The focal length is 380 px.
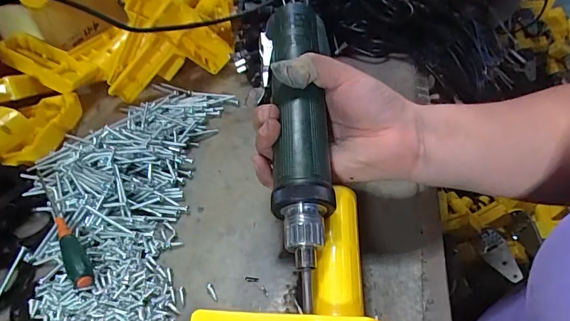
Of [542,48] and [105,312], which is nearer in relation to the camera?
[105,312]

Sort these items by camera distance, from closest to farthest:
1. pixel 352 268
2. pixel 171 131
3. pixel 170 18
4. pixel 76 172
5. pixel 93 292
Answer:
pixel 352 268 → pixel 93 292 → pixel 76 172 → pixel 171 131 → pixel 170 18

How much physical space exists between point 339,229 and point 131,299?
170 millimetres

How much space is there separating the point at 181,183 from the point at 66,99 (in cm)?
23.5

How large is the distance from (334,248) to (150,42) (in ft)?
1.264

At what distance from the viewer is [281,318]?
8.53 inches

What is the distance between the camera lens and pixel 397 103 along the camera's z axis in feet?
0.880

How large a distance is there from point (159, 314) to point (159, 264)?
46mm

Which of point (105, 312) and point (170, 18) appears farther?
point (170, 18)

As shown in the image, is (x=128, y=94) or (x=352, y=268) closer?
(x=352, y=268)

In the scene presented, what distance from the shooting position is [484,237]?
91.0 centimetres

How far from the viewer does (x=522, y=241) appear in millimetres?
947

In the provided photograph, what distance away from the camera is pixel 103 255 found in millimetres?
321

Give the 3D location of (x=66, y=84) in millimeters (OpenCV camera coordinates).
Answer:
(-277, -96, 484)

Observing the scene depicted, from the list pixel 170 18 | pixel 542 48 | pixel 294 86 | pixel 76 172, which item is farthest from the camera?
pixel 542 48

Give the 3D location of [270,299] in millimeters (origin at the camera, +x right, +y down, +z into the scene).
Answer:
(-11, 104, 286)

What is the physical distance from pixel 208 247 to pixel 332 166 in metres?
0.135

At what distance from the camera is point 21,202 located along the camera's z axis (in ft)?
1.204

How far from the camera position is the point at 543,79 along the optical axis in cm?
143.3

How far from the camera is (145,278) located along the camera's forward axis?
30.6 centimetres

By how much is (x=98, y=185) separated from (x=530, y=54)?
159.6 centimetres

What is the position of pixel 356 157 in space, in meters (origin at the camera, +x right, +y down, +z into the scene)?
(0.051, -0.002, 0.269)

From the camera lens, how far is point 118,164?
380 millimetres
